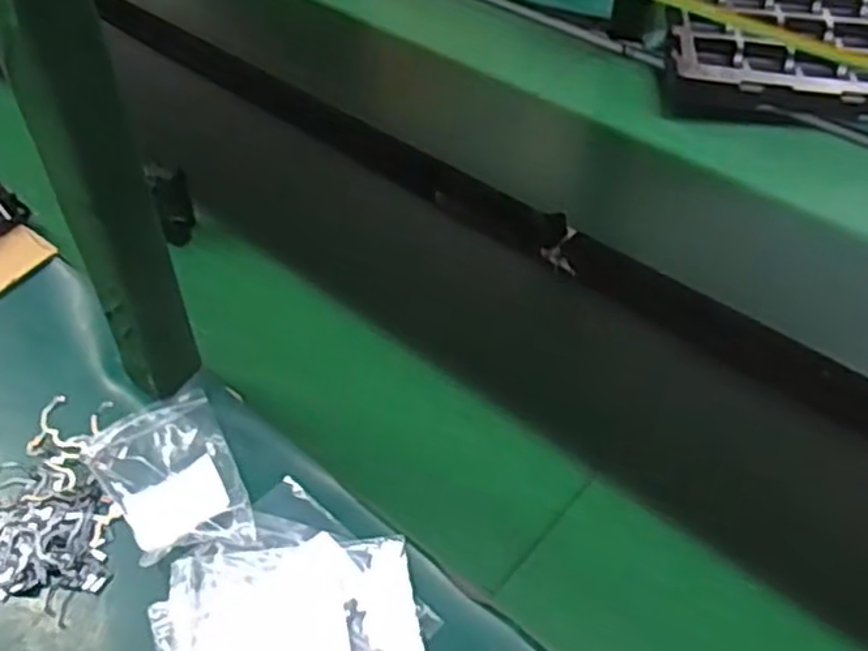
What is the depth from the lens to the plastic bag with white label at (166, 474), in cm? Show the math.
Opposite edges: (138, 412), (199, 536)
Physical size across the view ≈ 9.7 cm
Apparent size = √((199 - 138)² + (536 - 412)²) = 138 px
Focal length ≈ 830 px
Depth = focal length · physical size / apparent size = 830 · 9.7 / 138 = 58.3 cm
